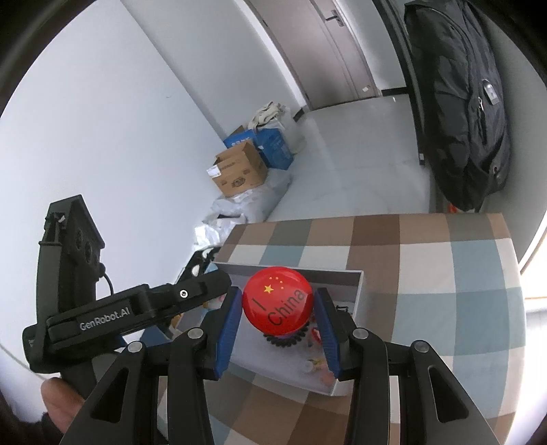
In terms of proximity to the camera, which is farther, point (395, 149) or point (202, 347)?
point (395, 149)

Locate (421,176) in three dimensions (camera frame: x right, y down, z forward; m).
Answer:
(0.657, -0.282, 0.783)

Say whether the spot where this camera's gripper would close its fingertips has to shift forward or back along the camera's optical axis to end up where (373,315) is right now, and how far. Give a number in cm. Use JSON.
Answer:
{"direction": "forward", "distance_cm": 5.0}

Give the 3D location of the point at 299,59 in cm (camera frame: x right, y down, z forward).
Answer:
(22.4, -190.7, 164.6)

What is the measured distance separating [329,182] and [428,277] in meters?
0.97

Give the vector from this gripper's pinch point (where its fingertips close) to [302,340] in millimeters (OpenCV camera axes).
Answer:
(21, 60, 53)

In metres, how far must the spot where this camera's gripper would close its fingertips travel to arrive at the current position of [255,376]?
0.13

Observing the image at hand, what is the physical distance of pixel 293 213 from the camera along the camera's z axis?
3.395 ft

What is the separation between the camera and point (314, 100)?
79.59 inches

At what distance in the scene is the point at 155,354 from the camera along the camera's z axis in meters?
0.06

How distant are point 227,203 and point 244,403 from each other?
3.495ft

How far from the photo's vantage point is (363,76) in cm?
156.5

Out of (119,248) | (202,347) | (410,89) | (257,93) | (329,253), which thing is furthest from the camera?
(257,93)

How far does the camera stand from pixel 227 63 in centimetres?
119.3

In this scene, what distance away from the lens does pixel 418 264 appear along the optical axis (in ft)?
0.61

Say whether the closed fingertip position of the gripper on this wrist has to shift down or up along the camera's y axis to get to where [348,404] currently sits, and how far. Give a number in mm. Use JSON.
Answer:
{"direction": "down", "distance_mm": 106}

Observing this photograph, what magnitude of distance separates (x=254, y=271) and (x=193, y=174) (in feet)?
3.39

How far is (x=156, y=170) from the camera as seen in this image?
34.91 inches

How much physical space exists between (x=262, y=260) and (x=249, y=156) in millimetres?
862

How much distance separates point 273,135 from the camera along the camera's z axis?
122.6cm

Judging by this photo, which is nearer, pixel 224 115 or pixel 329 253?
pixel 329 253

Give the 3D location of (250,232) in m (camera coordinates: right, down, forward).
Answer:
(-0.048, -0.009, 0.358)

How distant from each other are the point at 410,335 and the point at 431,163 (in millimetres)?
434

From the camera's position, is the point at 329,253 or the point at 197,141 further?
the point at 197,141

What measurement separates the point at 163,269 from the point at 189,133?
761mm

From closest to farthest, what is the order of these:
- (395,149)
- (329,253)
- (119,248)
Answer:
(329,253) → (119,248) → (395,149)

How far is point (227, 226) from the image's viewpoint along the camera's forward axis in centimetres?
108.1
